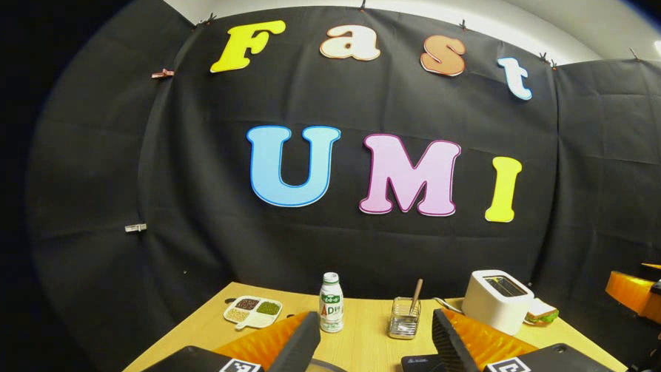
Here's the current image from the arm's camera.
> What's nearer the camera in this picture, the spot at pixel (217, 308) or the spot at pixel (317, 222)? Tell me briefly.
Going with the spot at pixel (217, 308).
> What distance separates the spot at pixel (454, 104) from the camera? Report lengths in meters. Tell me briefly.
Roughly 0.782 m from the viewpoint.
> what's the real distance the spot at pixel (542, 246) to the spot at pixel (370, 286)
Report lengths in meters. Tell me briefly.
Close to 0.815 m.
